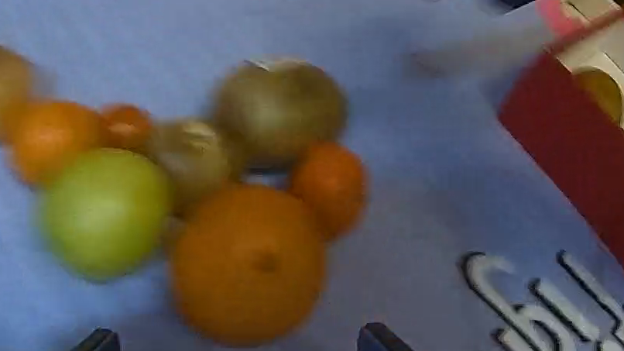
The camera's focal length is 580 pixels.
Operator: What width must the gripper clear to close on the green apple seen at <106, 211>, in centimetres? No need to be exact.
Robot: 5 cm.
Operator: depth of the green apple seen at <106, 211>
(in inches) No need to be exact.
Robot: 8 in.
